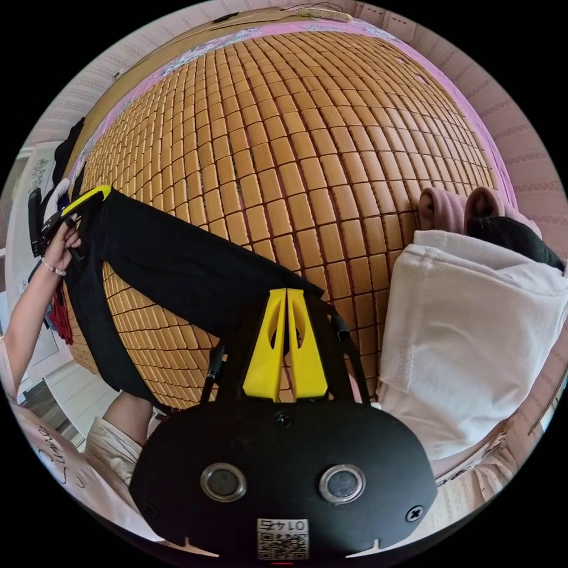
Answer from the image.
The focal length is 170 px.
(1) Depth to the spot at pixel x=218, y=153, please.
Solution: approximately 15.7 centimeters
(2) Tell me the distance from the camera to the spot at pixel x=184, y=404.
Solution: approximately 25.5 centimeters
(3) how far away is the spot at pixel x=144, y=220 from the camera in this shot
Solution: approximately 17.8 centimeters
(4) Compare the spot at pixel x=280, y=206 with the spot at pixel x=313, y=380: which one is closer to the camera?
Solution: the spot at pixel x=313, y=380
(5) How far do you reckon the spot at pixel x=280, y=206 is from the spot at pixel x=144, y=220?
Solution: approximately 20.1 centimeters
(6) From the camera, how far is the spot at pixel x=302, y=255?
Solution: approximately 17.2 centimeters
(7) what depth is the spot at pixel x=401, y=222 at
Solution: approximately 15.1 centimeters
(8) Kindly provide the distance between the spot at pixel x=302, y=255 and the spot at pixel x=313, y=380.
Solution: approximately 13.3 centimeters
